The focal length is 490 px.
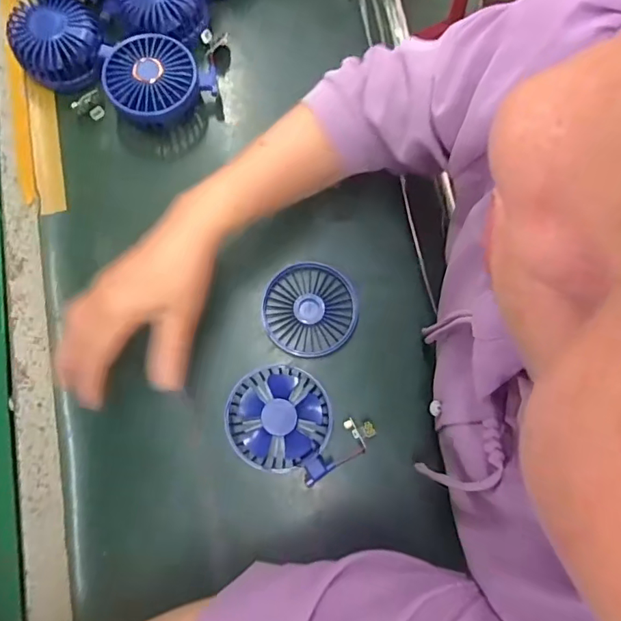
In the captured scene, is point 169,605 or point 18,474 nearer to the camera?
point 169,605

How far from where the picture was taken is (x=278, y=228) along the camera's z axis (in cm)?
49.4

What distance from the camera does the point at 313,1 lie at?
0.531 meters

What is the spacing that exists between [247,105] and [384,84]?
0.199 metres

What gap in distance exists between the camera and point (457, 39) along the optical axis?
0.310 m

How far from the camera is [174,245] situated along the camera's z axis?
354 mm

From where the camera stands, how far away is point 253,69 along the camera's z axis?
0.516 meters

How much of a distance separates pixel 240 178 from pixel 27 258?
0.238 m

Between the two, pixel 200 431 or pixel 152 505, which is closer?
pixel 152 505

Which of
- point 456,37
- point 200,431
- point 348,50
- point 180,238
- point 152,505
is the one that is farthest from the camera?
point 348,50

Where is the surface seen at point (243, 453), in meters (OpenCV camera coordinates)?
(-0.057, 0.120, 0.411)

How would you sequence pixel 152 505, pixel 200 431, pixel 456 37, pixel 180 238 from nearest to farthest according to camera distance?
pixel 456 37 < pixel 180 238 < pixel 152 505 < pixel 200 431

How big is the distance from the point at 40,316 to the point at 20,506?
0.165m

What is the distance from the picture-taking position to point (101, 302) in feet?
1.138

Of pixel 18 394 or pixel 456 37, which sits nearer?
pixel 456 37

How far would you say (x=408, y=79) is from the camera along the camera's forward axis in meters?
0.349

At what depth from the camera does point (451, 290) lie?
35.0 centimetres

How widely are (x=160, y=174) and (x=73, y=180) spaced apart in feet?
0.274

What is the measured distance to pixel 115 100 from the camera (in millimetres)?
459

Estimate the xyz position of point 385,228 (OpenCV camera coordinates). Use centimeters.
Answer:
(7.3, -8.0, 47.7)

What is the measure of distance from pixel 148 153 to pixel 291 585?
40.5 centimetres

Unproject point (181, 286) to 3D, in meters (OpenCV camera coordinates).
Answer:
(-0.094, -0.018, 0.356)

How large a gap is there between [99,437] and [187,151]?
0.944 feet
